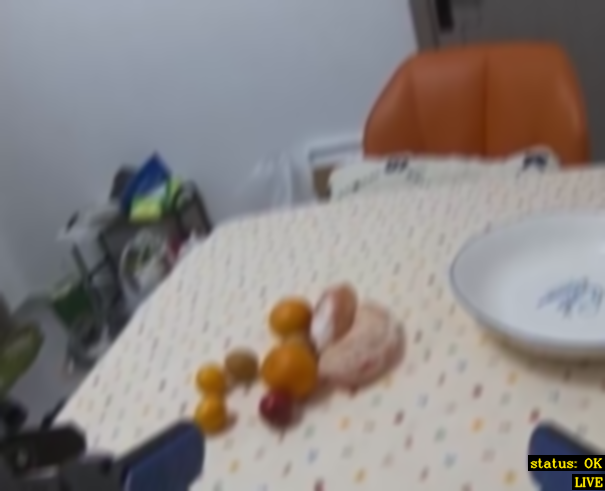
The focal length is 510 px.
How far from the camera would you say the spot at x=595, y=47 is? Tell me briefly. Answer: 155.1 cm, roughly.
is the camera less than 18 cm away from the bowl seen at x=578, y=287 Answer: no
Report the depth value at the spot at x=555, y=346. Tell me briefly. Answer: Depth: 28.6 cm.
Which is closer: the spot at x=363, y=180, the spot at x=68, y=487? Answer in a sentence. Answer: The closer one is the spot at x=68, y=487.
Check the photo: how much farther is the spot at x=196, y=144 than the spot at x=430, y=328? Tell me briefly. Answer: by 171.5 cm
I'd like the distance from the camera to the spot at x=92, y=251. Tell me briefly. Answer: 231.5 cm.
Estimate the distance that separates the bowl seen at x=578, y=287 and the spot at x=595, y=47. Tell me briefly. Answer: approx 163.3 cm
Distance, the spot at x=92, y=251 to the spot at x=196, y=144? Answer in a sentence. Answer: I get 74.4 cm.
